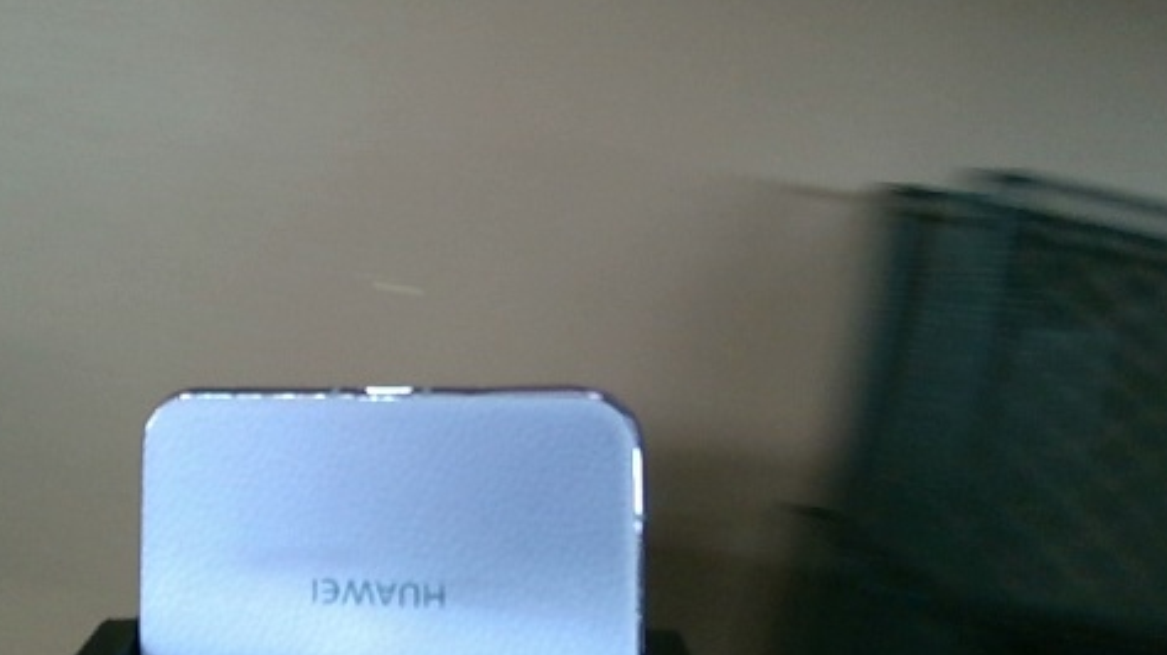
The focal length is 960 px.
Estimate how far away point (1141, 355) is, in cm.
39.2
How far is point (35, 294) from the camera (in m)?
0.36
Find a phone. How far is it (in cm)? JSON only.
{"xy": [392, 582], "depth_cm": 14.2}
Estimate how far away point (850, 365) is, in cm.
38.5
